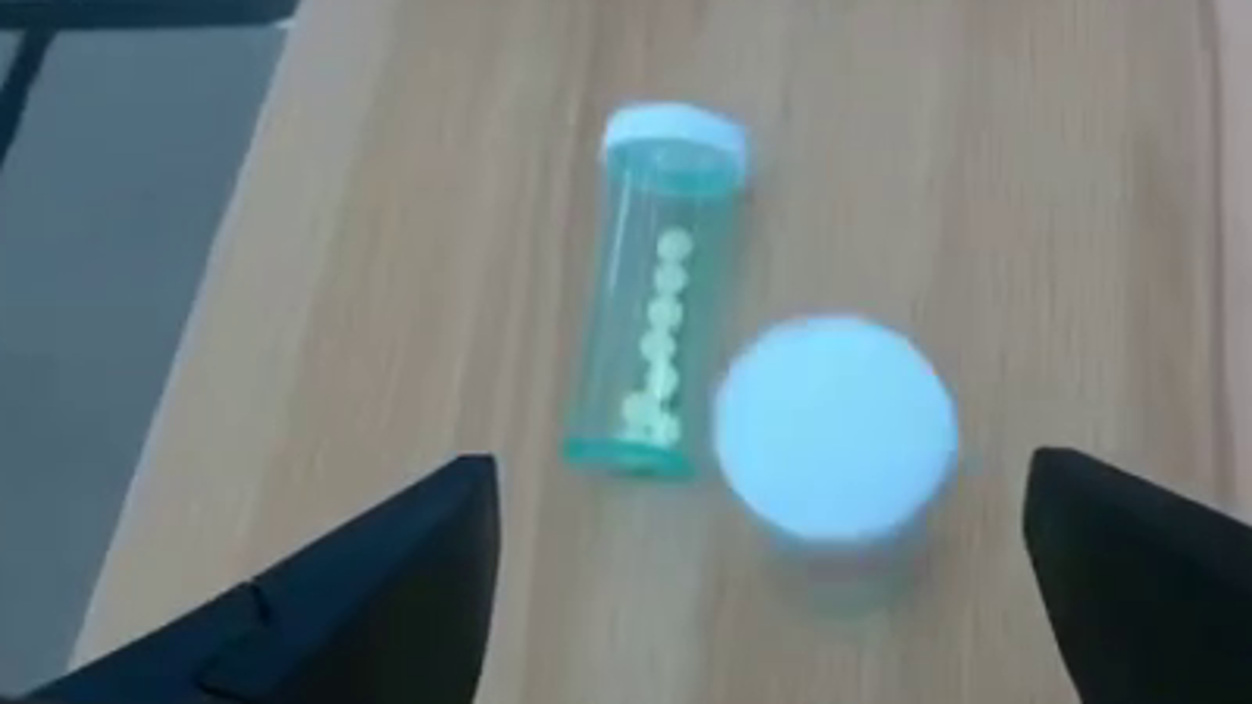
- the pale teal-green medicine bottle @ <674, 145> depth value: 17.7 centimetres
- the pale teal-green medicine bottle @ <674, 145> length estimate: 6.5 centimetres
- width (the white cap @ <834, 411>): 2.7 centimetres
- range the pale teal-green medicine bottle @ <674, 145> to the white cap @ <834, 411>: 7.5 centimetres
